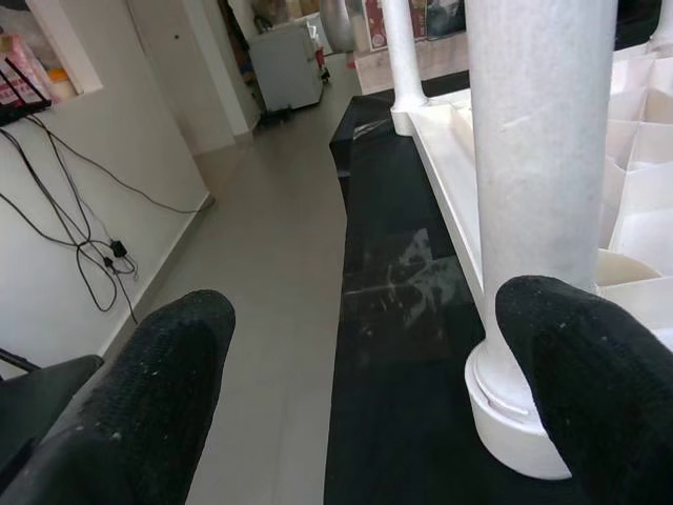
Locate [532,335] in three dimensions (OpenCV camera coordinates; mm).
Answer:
(37, 16, 83)

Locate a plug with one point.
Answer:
(120, 249)

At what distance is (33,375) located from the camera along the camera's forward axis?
1.010m

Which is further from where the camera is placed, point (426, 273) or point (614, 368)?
point (426, 273)

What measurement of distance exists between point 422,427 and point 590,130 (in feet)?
0.562

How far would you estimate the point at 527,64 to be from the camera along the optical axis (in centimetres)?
11.5

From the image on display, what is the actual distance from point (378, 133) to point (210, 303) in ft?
2.141

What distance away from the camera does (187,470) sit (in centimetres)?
7.2

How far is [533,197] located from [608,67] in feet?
0.130

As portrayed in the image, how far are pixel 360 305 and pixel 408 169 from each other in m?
0.261

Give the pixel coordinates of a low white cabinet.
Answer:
[286, 65]

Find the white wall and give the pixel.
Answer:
(94,200)

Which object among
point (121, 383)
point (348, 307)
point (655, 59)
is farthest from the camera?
point (655, 59)

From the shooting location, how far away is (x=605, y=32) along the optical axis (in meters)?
0.111

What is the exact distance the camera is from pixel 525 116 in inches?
4.82

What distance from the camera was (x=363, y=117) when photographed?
80.1cm

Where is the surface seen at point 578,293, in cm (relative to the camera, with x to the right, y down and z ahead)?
(4.6, 0.8, 8.2)

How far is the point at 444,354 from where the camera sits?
27.1 centimetres

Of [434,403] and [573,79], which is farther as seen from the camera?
[434,403]

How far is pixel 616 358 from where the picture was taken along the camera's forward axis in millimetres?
67
